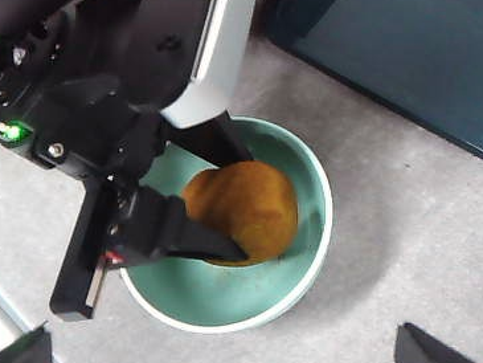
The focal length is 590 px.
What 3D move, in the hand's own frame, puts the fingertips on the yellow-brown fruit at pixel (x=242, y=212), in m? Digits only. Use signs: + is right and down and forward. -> +0.009, +0.038, +0.164
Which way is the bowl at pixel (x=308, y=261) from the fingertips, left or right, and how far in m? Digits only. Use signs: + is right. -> +0.043
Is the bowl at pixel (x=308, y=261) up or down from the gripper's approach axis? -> down
